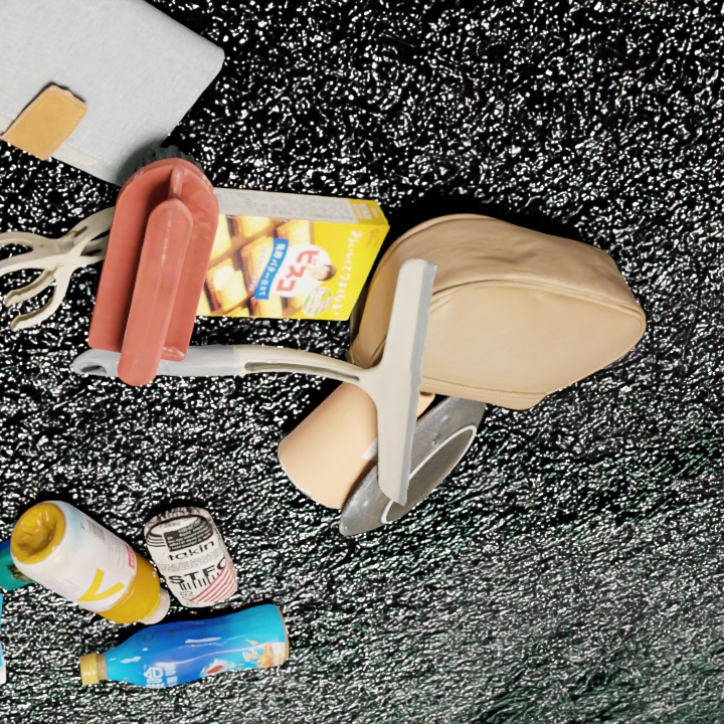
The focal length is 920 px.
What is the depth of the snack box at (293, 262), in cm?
61.5
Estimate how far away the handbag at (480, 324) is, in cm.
66.5
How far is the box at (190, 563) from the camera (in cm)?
86.7
